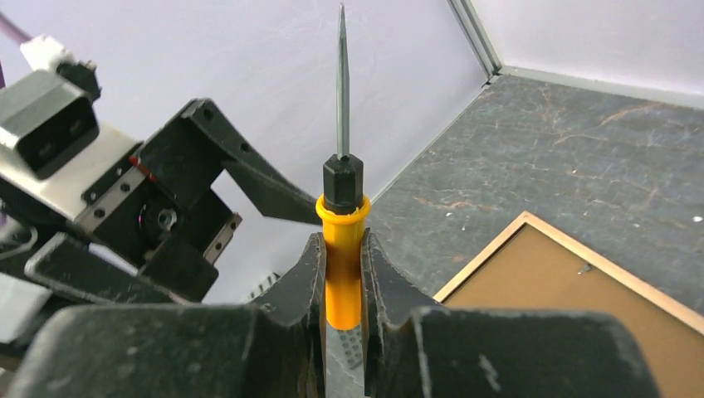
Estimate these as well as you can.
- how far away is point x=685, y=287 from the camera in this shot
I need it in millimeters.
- 380 mm.
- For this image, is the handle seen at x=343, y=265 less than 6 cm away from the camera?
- No.
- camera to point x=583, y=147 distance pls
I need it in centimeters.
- 55.5 cm.
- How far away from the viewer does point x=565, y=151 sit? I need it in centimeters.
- 56.9 cm.
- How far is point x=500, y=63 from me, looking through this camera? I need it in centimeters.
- 82.1 cm.
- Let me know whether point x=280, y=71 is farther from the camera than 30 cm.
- Yes.
